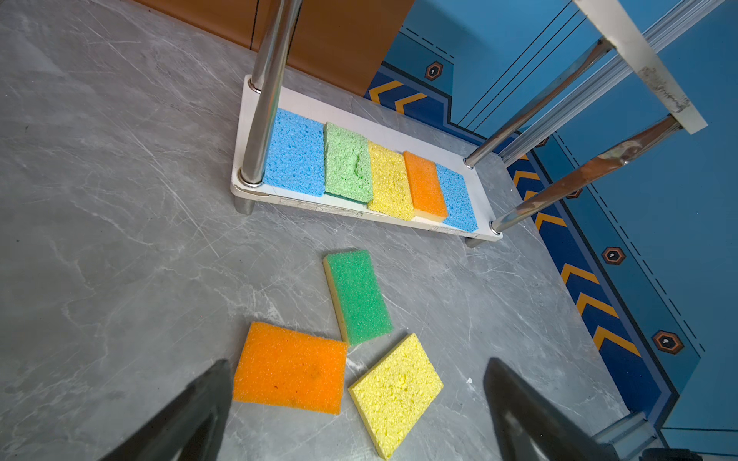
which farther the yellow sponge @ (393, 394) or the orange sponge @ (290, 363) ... the yellow sponge
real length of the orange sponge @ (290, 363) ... 4.5 in
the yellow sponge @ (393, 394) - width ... 3.2 in
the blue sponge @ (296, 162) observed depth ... 13.0 in
